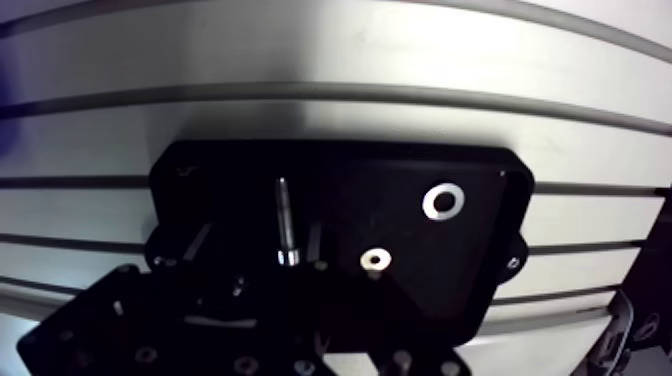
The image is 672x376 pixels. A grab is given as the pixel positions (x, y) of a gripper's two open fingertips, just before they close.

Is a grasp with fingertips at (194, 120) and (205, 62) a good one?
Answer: No

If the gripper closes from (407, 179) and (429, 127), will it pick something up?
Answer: Yes

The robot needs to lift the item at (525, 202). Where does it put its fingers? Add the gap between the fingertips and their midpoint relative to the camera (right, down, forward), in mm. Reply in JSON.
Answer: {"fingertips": [[401, 185], [444, 124]], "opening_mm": 38, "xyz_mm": [45, -21, 187]}

